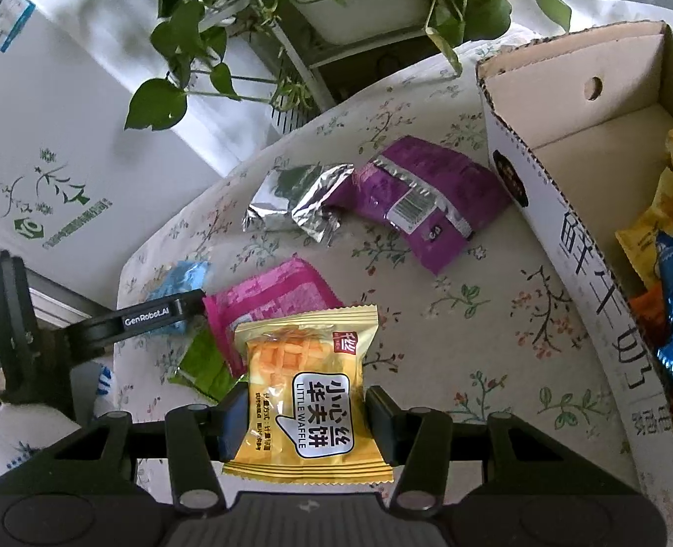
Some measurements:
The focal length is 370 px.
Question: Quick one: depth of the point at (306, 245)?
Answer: 28.7 cm

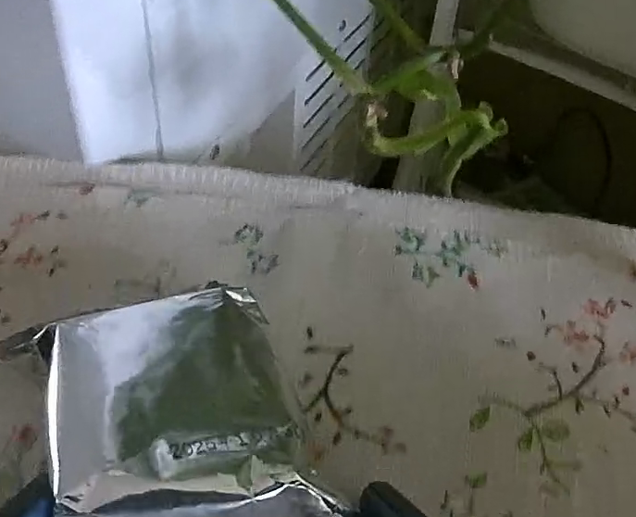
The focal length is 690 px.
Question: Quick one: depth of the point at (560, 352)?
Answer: 20.3 cm

